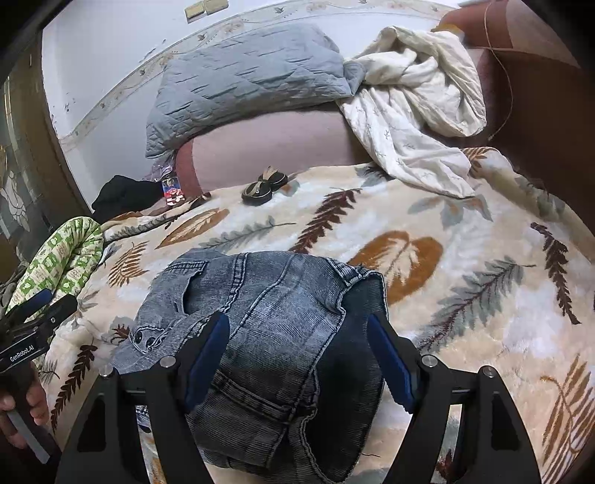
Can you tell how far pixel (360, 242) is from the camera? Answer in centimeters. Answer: 29.5 centimeters
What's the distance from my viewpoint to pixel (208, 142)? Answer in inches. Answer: 21.1 inches
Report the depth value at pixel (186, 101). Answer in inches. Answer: 18.2 inches
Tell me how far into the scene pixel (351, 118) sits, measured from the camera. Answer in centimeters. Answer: 44.0 centimeters
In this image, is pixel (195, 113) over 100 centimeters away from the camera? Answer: no
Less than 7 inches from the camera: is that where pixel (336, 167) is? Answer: no
